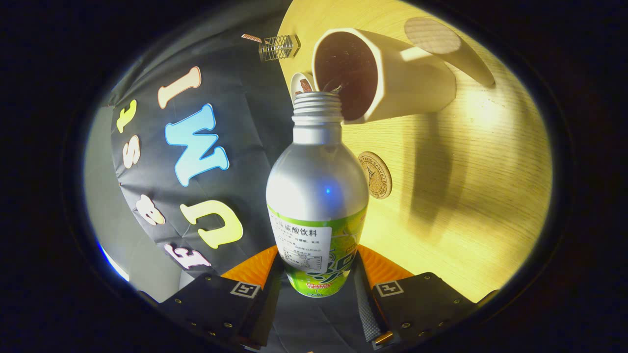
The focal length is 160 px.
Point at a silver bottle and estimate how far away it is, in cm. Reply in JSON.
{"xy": [317, 188], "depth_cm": 7.6}
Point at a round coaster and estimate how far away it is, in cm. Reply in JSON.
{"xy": [374, 165], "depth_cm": 27.3}
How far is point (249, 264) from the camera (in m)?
0.100
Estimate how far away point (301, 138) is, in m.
0.084
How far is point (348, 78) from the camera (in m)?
0.116
